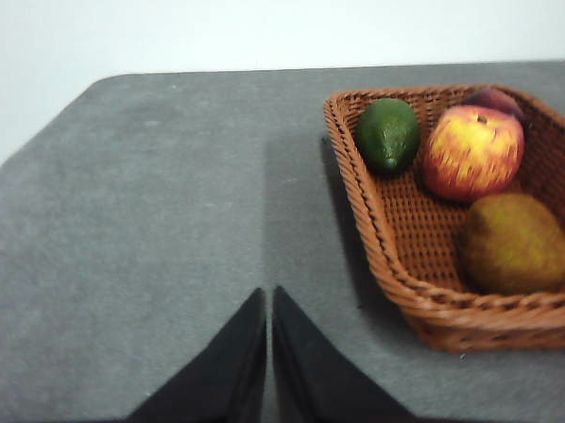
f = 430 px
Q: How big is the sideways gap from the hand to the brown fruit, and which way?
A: Right by 5.3 inches.
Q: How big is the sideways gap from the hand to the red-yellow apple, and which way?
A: Right by 5.6 inches.
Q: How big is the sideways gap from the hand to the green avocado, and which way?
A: Right by 3.8 inches.
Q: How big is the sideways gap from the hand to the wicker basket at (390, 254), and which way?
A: Right by 2.4 inches.
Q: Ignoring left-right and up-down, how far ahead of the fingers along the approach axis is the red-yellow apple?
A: 7.6 inches.
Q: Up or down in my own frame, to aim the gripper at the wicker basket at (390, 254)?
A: Down.
